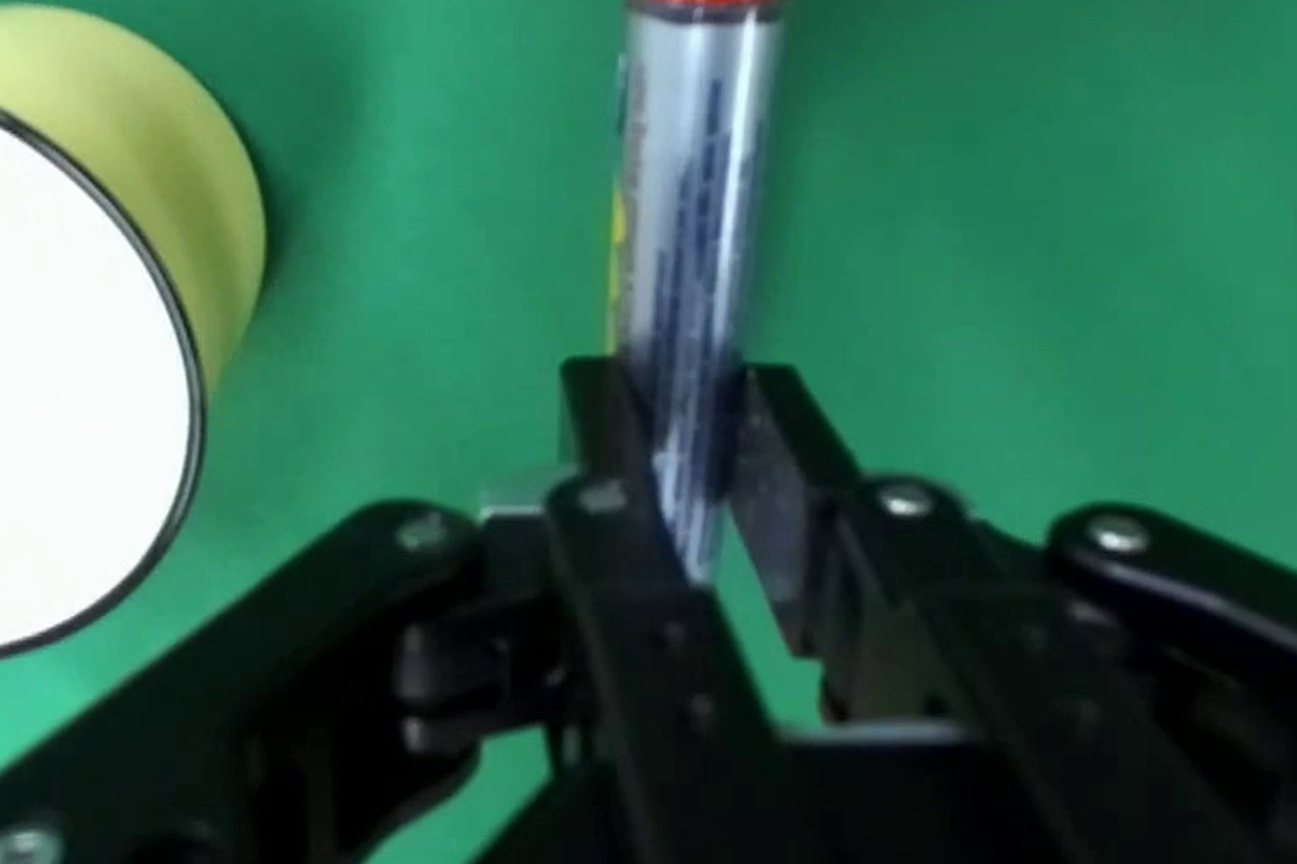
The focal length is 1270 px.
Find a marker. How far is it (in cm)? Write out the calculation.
Position in the image: (703, 13)
Edge pixels: (614, 250), (745, 259)
Size in pixels = sqrt((745 - 614)^2 + (259 - 250)^2) = 131 px
Real size ≈ 1.6 cm
Depth = focal length * real size / size in pixels = 1270 * 1.6 / 131 = 15.5 cm
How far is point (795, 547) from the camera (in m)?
0.138
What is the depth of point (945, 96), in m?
0.253
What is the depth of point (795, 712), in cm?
13.4
